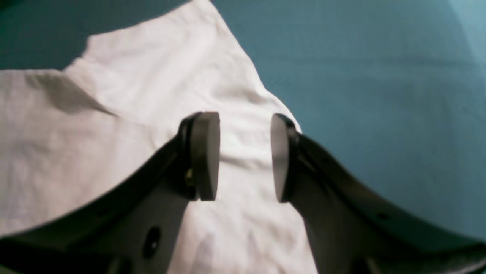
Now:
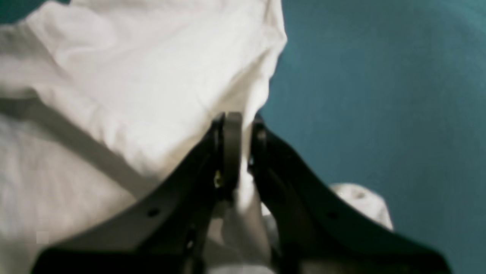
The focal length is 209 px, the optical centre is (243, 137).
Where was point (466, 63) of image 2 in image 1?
[376, 128]
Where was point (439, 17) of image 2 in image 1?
[353, 93]
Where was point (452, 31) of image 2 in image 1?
[363, 104]
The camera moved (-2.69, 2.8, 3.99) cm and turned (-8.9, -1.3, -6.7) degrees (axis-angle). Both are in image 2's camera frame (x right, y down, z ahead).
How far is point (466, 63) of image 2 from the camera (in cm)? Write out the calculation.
In image 1: (376, 128)
Lens distortion: too large to triangulate
Estimated depth ≈ 13.5 cm
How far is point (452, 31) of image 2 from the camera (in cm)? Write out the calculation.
In image 1: (363, 104)
Lens distortion: small
Corrected for the turn = (363, 104) rotated by (8.9, 1.3, 6.7) degrees = (379, 84)
Disparity in x = 379 - 452 = -73 px
Pixels from centre = 379 - 243 = 136 px
Depth = (focal length · move right - pixels from centre · move ahead) / disparity = (209 · (-2.69) - 136 · 3.99) / (-73) = (-562.21 - 542.64) / (-73) = -1104.85 / (-73) = 15.1 cm
